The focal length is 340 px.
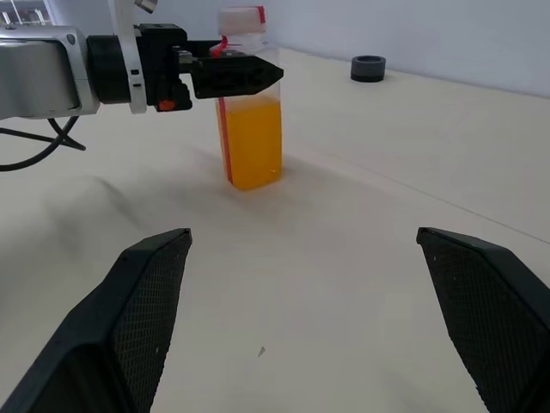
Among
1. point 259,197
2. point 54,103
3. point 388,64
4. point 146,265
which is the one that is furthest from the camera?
point 388,64

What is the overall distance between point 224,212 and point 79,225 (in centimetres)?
13.2

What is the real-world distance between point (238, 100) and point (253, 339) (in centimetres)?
18.5

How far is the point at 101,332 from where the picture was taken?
0.185 feet

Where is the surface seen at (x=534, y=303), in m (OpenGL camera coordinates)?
(0.048, -0.018, -0.061)

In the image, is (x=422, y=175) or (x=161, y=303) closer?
(x=161, y=303)

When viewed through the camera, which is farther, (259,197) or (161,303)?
(259,197)

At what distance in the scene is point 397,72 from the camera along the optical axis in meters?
0.651

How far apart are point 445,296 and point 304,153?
317mm

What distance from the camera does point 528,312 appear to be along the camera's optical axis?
6.0 centimetres

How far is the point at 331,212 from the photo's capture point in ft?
1.004

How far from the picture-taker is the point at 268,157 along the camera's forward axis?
0.330 metres

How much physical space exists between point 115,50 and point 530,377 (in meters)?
0.278

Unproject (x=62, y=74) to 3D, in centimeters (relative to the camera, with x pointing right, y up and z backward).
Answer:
(-14.1, 9.0, -23.1)

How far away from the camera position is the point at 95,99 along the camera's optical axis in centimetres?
25.4

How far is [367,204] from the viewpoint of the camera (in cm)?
31.2

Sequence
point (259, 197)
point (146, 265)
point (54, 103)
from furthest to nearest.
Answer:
point (259, 197)
point (54, 103)
point (146, 265)

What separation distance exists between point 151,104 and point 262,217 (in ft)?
0.427

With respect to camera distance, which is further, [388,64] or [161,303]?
[388,64]

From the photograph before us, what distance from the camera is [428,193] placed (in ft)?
1.061

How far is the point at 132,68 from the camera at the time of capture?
24.4 cm

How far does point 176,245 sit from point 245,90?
0.665ft

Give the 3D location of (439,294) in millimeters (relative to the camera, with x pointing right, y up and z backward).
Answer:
(47, -24, -92)
